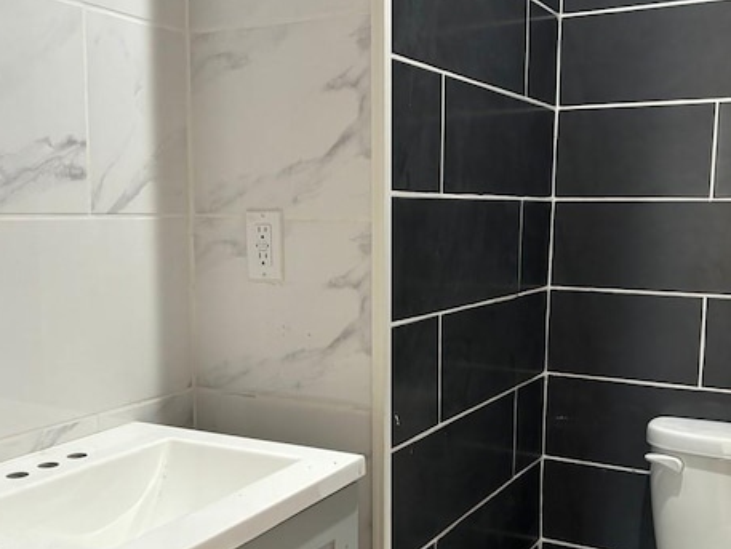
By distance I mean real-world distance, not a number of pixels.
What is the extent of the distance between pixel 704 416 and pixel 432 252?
825 millimetres

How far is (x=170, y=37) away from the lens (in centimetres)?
137

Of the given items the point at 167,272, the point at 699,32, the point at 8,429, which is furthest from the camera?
the point at 699,32

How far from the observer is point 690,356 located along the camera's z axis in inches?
69.0

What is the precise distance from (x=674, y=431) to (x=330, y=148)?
3.15 feet

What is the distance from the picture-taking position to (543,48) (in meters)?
1.80

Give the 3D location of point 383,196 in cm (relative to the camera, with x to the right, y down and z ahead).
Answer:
(3, -12, 122)

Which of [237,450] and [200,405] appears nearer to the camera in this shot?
[237,450]

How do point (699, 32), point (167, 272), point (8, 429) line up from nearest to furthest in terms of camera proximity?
point (8, 429)
point (167, 272)
point (699, 32)

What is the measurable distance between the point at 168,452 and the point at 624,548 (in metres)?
1.17

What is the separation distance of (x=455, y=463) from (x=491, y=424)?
19 centimetres

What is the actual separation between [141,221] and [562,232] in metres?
1.01

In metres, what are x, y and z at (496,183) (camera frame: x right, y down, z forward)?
(0.26, -0.18, 1.60)

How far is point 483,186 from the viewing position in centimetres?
154

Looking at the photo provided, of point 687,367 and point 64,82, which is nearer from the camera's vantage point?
point 64,82

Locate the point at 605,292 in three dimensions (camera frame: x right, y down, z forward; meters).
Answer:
(0.56, 0.04, 1.84)

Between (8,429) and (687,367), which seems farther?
(687,367)

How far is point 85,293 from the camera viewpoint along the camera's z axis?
4.02 ft

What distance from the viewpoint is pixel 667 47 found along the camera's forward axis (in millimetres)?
1746

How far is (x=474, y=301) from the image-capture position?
60.2 inches

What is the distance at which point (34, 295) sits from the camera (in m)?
1.15

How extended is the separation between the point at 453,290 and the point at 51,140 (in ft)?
2.32

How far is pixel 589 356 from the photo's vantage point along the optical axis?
1.87 m
